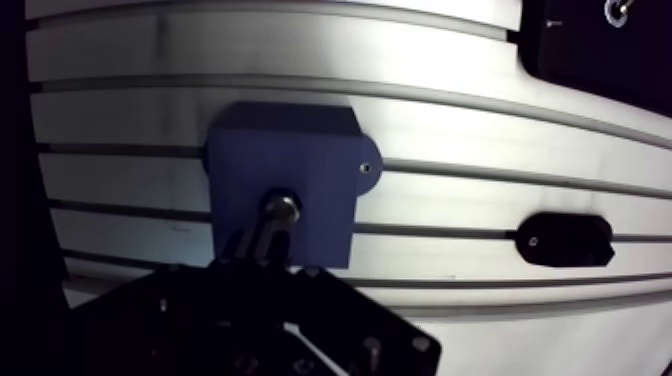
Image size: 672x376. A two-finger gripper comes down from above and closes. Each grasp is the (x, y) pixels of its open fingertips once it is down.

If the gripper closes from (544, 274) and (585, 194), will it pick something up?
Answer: Yes

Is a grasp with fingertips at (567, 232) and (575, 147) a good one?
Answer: No

